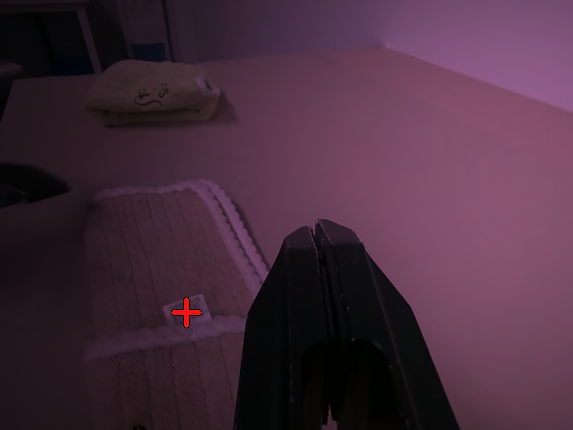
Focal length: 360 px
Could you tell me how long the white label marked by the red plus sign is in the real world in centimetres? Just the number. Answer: 2.5
